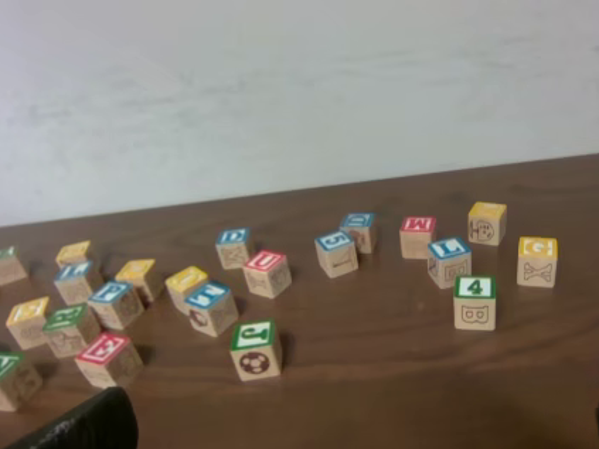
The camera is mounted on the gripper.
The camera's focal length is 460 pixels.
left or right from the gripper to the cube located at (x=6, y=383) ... left
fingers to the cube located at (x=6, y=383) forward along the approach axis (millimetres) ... 189
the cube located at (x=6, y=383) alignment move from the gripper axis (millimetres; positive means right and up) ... [-256, -153]
